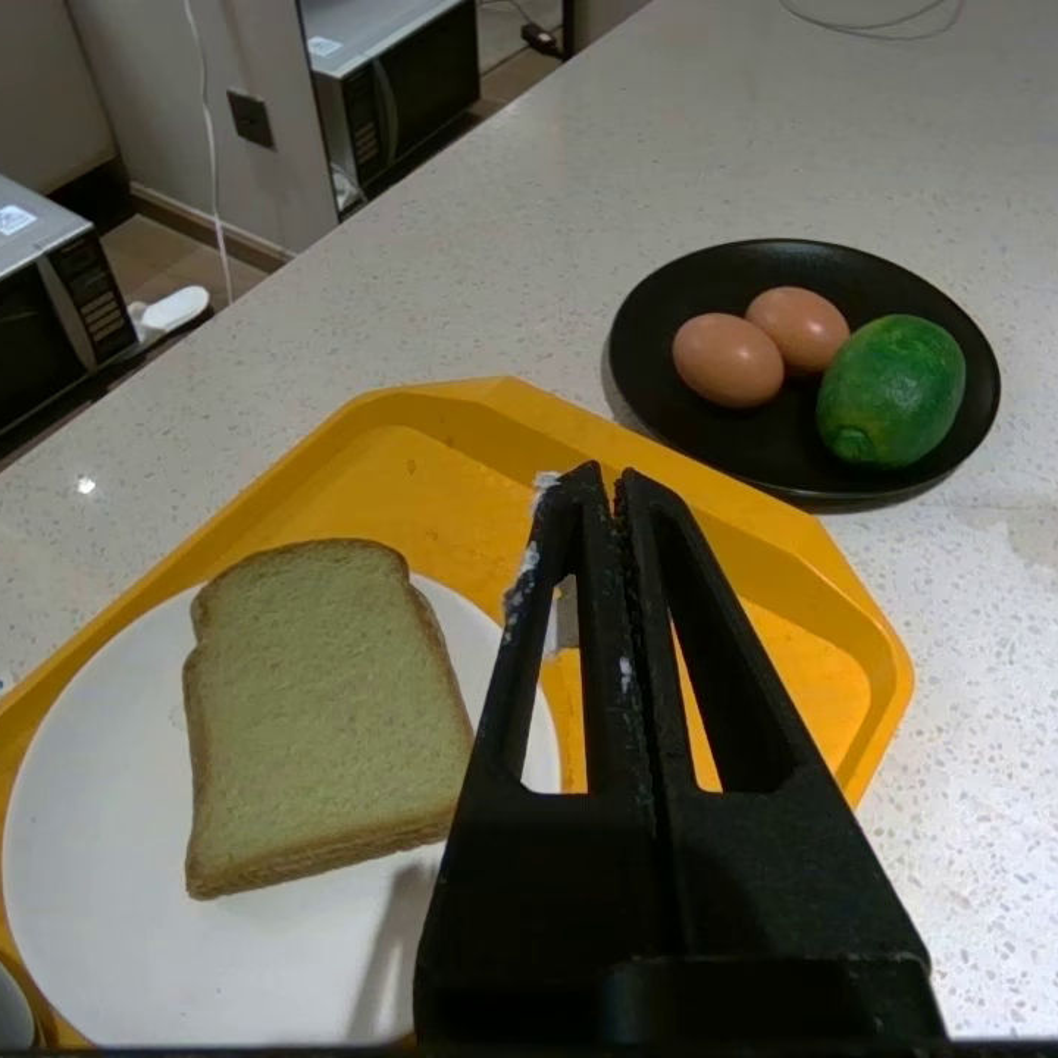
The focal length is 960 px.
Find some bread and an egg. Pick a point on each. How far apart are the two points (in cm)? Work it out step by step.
Bread: at (326, 722), depth ≈ 36.9 cm
Egg: at (726, 354), depth ≈ 48.2 cm
Gap in the image plane ≈ 24.1 cm
Depth gap = 48.2 - 36.9 = 11.3 cm
Distance = √(gap in the image plane² + depth gap²) = √(24.1² + 11.3²) = 26.6 cm
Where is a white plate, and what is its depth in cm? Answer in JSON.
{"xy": [275, 964], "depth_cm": 33.1}
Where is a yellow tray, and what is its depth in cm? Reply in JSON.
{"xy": [406, 475], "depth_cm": 48.4}
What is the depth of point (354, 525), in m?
0.463
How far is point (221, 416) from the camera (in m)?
0.515
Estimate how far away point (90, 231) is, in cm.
167.6
